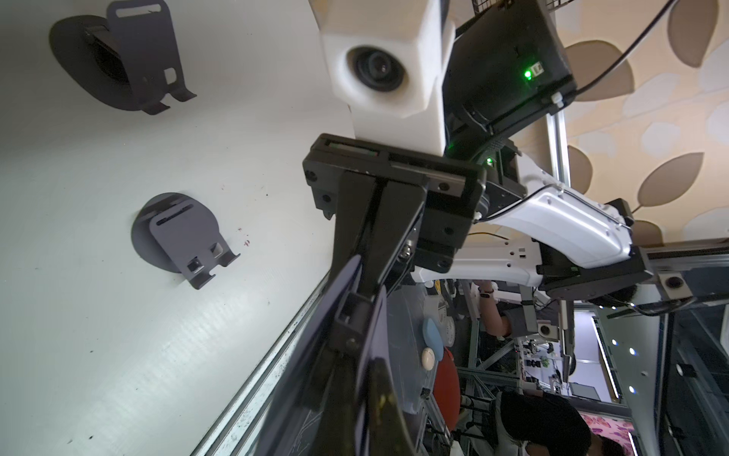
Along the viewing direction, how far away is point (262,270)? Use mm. Approx. 377mm
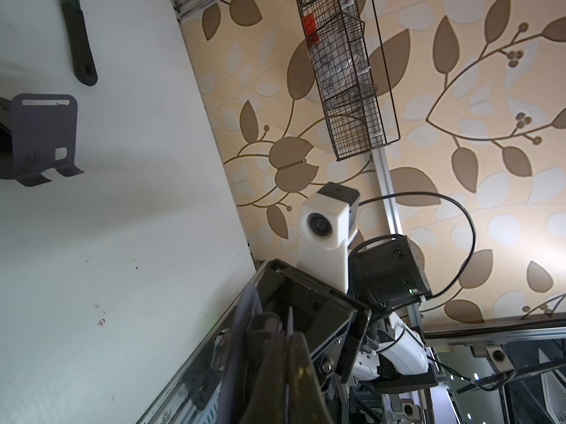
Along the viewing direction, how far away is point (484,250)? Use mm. Approx. 601mm
